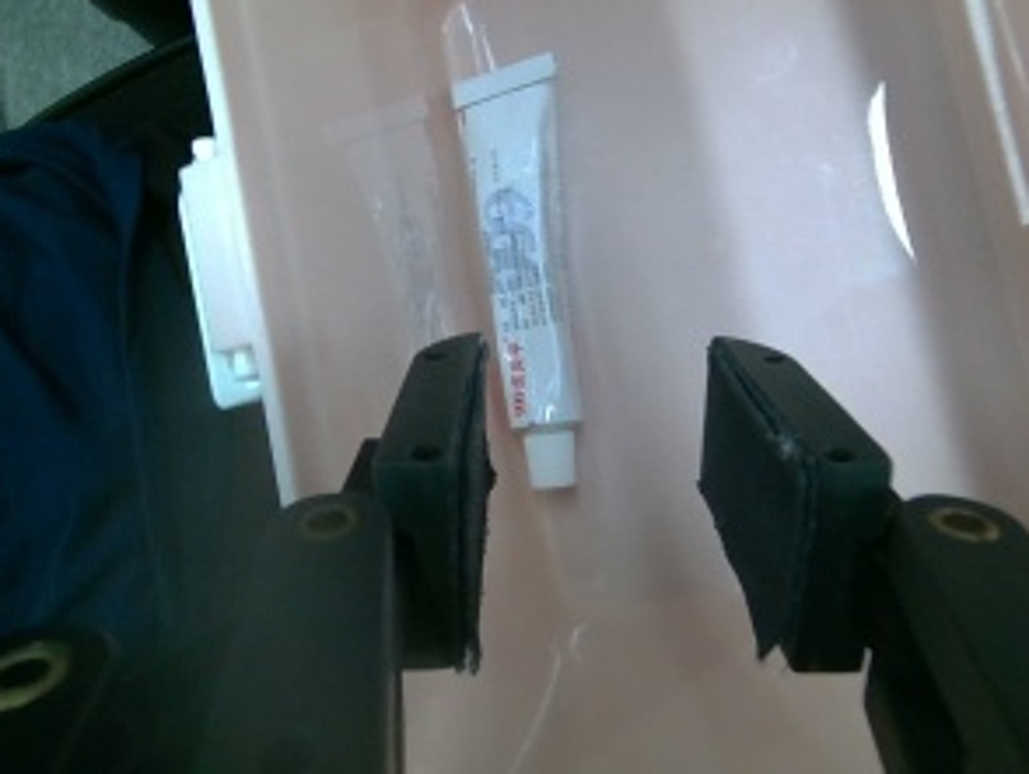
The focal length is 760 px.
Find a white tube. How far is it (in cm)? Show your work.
Position in the image: (502, 99)
Endpoints: (504, 67), (535, 489)
Span in pixels = sqrt((535 - 504)^2 + (489 - 67)^2) = 423 px
Physical span: about 12.8 cm
Distance = focal length * physical span / span in pixels = 760 * 12.8 / 423 = 23.0 cm
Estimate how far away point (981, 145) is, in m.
0.207
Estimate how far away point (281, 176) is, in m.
0.136
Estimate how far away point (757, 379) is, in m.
0.091
